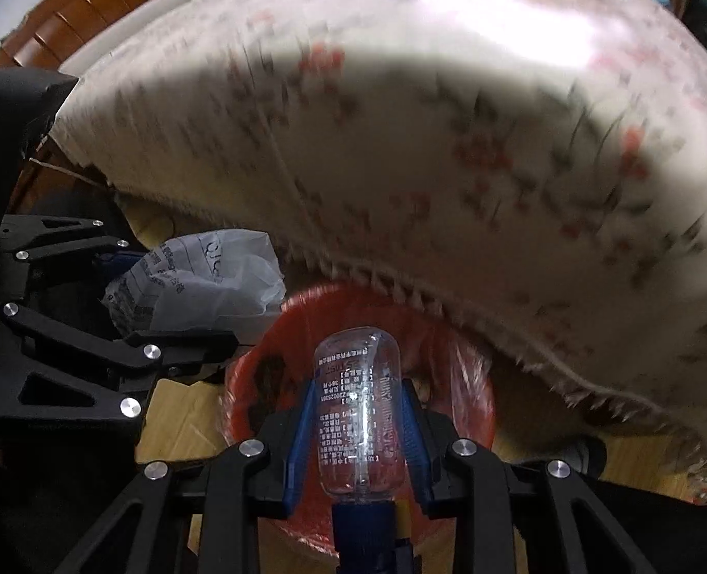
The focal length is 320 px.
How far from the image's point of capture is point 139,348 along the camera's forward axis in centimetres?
9.6

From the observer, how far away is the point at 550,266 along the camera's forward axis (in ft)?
0.493

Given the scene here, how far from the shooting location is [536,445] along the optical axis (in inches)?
18.59

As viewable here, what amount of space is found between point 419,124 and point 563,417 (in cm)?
60.6

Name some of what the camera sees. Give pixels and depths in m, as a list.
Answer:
- bottle [359,412]: 0.095 m

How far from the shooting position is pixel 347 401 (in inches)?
3.87

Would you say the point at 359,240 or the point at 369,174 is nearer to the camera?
the point at 369,174

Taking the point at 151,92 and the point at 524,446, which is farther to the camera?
the point at 524,446

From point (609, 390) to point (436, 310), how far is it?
17.6 centimetres

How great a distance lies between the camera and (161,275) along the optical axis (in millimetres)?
110

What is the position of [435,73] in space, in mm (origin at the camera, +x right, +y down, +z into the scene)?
(33, -89, 106)

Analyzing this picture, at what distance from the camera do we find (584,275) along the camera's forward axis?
136 millimetres

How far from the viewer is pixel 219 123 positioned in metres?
0.209

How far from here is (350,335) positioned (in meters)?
0.114

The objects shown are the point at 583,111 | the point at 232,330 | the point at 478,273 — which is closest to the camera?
the point at 583,111

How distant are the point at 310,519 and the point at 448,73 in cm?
39.9

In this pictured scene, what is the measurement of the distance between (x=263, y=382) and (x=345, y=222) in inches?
9.54

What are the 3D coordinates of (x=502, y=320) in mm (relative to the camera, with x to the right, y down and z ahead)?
(120, 25, 234)
